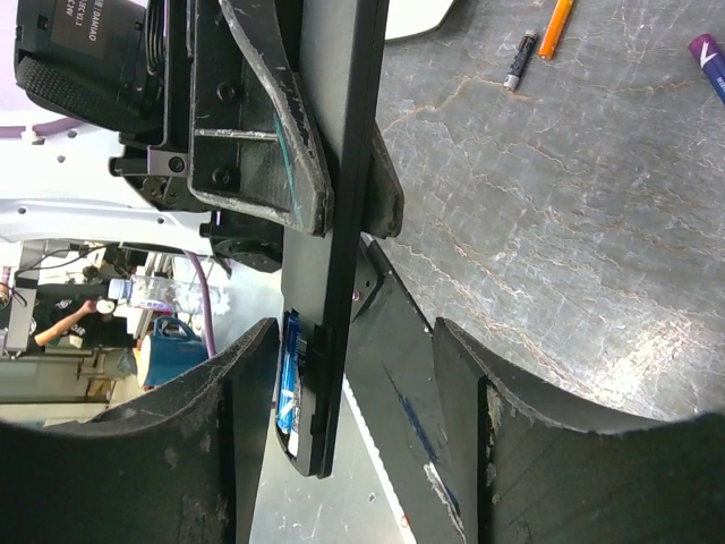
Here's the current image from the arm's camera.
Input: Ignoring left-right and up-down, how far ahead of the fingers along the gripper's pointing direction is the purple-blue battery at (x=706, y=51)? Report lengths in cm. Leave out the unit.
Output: 14.9
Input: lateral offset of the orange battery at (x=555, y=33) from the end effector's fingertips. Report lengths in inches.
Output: right by 5.6
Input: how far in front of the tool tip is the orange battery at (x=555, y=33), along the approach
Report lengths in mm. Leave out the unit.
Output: 242
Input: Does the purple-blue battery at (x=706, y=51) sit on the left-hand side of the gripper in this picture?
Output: No.
